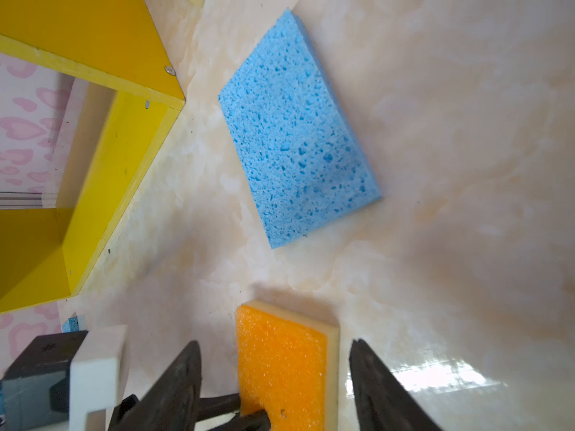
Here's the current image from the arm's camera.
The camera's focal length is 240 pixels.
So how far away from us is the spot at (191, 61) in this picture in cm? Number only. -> 22.1
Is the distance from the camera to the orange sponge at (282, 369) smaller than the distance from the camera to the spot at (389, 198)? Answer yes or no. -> no
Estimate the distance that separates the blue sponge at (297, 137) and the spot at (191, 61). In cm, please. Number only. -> 15.4
